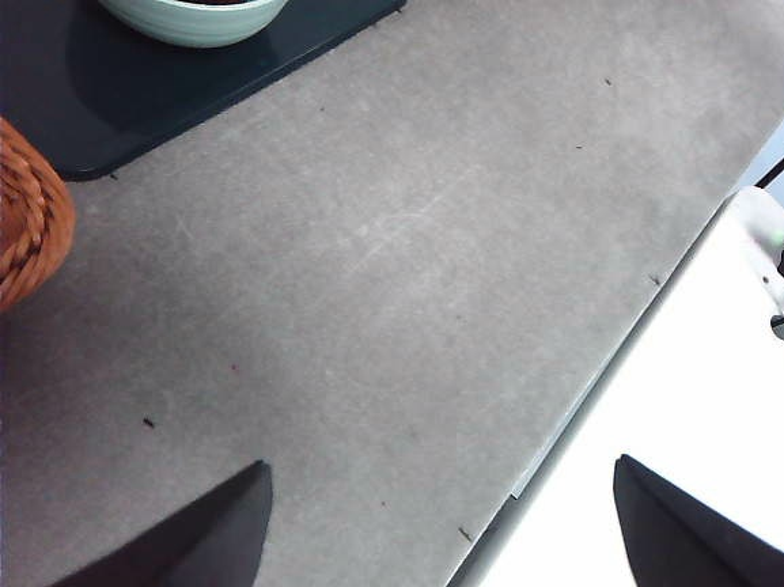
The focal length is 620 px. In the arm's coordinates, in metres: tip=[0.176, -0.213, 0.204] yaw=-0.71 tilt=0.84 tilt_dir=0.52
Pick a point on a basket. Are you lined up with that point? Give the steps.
Basket: pixel (37, 214)
Where the gripper would land if lowered straight down: (309, 548)
Offset right in the picture ≈ -0.117 m
Offset up in the picture ≈ 0.105 m
Picture right, in the arm's axes = (cos(yaw), sin(yaw)) = (cos(-0.71), sin(-0.71)) = (0.758, -0.652)
Picture up, in the arm's axes = (-sin(yaw), cos(yaw)) = (0.652, 0.758)
Move = offset right * picture right + offset up * picture up = -0.117 * (0.758, -0.652) + 0.105 * (0.652, 0.758) = (-0.020, 0.156) m
New position = tip + move = (0.176, -0.213) + (-0.020, 0.156) = (0.156, -0.057) m
Length of the move = sqrt((-0.020)^2 + 0.156^2) = 0.157 m
Lined up (within 0.02 m)? 0.157 >= 0.02, so no
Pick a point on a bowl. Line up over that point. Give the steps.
Bowl: pixel (170, 21)
Where the gripper would land if lowered straight down: (309, 548)
Offset right in the picture ≈ -0.094 m
Offset up in the picture ≈ 0.230 m
Picture right, in the arm's axes = (cos(yaw), sin(yaw)) = (cos(-0.71), sin(-0.71)) = (0.758, -0.652)
Picture up, in the arm's axes = (-sin(yaw), cos(yaw)) = (0.652, 0.758)
Move = offset right * picture right + offset up * picture up = -0.094 * (0.758, -0.652) + 0.230 * (0.652, 0.758) = (0.079, 0.236) m
New position = tip + move = (0.176, -0.213) + (0.079, 0.236) = (0.255, 0.023) m
Length of the move = sqrt(0.079^2 + 0.236^2) = 0.249 m
Already lined up (within 0.02 m)? 0.249 >= 0.02, so no
